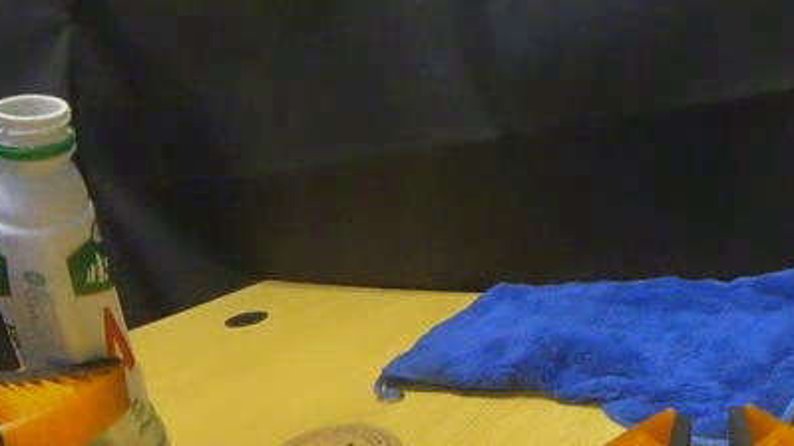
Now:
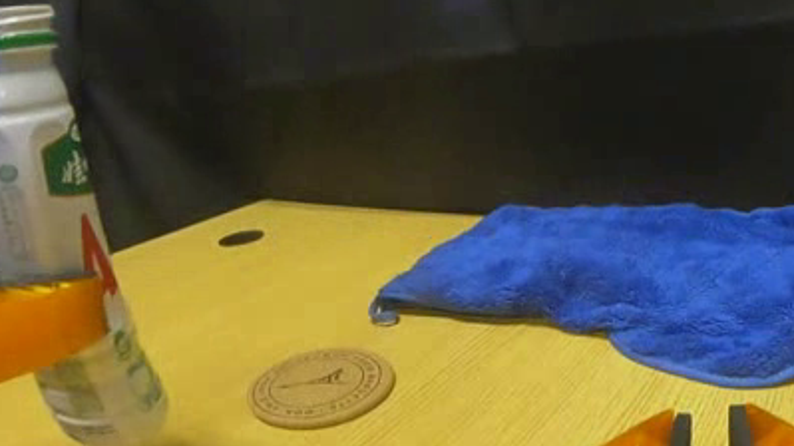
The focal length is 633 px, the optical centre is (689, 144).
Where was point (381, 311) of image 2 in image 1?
[385, 388]
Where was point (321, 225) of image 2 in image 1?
[322, 306]
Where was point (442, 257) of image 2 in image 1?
[441, 337]
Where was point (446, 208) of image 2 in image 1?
[442, 288]
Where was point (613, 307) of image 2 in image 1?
[604, 379]
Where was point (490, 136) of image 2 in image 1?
[479, 215]
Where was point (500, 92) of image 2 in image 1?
[486, 173]
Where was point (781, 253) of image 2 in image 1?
[760, 320]
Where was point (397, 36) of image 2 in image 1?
[383, 121]
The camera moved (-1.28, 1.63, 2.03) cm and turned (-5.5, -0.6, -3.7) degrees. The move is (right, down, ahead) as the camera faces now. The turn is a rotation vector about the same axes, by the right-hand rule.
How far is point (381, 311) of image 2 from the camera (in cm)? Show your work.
Match in image 1: (385, 388)
Lens distortion: too large to triangulate
Depth by eye ≈ 37.7 cm
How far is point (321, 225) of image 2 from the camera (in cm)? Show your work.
Match in image 1: (322, 306)
Lens distortion: too large to triangulate
Depth by eye ≈ 58.0 cm
